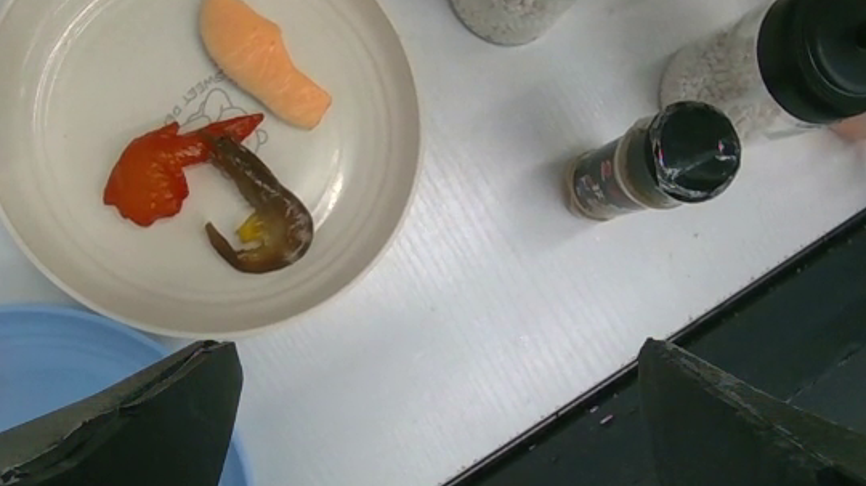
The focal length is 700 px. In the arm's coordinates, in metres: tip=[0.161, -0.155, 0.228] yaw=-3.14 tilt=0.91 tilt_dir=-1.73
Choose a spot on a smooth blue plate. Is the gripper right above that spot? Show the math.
Smooth blue plate: at (90, 363)
Spot straight below the gripper: (357, 314)
Gap right in the picture ≈ -0.126 m
Gap up in the picture ≈ -0.023 m
Picture right, in the arm's axes = (cos(yaw), sin(yaw)) = (cos(-3.14), sin(-3.14)) = (-1.000, -0.002)
Picture up, in the arm's axes = (-sin(yaw), cos(yaw)) = (0.002, -1.000)
Move = gap right × picture right + gap up × picture up = -0.126 × (-1.000, -0.002) + (-0.023) × (0.002, -1.000) = (0.126, 0.023) m
New position = tip + move = (0.161, -0.155) + (0.126, 0.023) = (0.287, -0.132) m
Length of the move = √(0.126² + 0.023²) = 0.128 m
Lined up (within 0.02 m)? 0.128 ≥ 0.02, so no
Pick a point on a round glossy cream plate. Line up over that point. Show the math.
Round glossy cream plate: at (44, 121)
Spot straight below the gripper: (357, 314)
Gap right in the picture ≈ -0.147 m
Gap up in the picture ≈ 0.090 m
Picture right, in the arm's axes = (cos(yaw), sin(yaw)) = (cos(-3.14), sin(-3.14)) = (-1.000, -0.002)
Picture up, in the arm's axes = (-sin(yaw), cos(yaw)) = (0.002, -1.000)
Move = gap right × picture right + gap up × picture up = -0.147 × (-1.000, -0.002) + 0.090 × (0.002, -1.000) = (0.147, -0.090) m
New position = tip + move = (0.161, -0.155) + (0.147, -0.090) = (0.308, -0.245) m
Length of the move = √(0.147² + (-0.090)²) = 0.172 m
Lined up before the move (within 0.02 m)? 0.172 ≥ 0.02, so no
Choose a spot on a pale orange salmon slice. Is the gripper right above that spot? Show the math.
Pale orange salmon slice: at (260, 58)
Spot straight below the gripper: (357, 314)
Gap right in the picture ≈ -0.049 m
Gap up in the picture ≈ 0.122 m
Picture right, in the arm's axes = (cos(yaw), sin(yaw)) = (cos(-3.14), sin(-3.14)) = (-1.000, -0.002)
Picture up, in the arm's axes = (-sin(yaw), cos(yaw)) = (0.002, -1.000)
Move = gap right × picture right + gap up × picture up = -0.049 × (-1.000, -0.002) + 0.122 × (0.002, -1.000) = (0.049, -0.122) m
New position = tip + move = (0.161, -0.155) + (0.049, -0.122) = (0.210, -0.277) m
Length of the move = √(0.049² + (-0.122)²) = 0.131 m
Lined up (within 0.02 m)? 0.131 ≥ 0.02, so no
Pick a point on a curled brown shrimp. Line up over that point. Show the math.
Curled brown shrimp: at (257, 209)
Spot straight below the gripper: (357, 314)
Gap right in the picture ≈ -0.049 m
Gap up in the picture ≈ 0.051 m
Picture right, in the arm's axes = (cos(yaw), sin(yaw)) = (cos(-3.14), sin(-3.14)) = (-1.000, -0.002)
Picture up, in the arm's axes = (-sin(yaw), cos(yaw)) = (0.002, -1.000)
Move = gap right × picture right + gap up × picture up = -0.049 × (-1.000, -0.002) + 0.051 × (0.002, -1.000) = (0.049, -0.051) m
New position = tip + move = (0.161, -0.155) + (0.049, -0.051) = (0.210, -0.206) m
Length of the move = √(0.049² + (-0.051)²) = 0.071 m
Lined up before the move (within 0.02 m)? 0.071 ≥ 0.02, so no
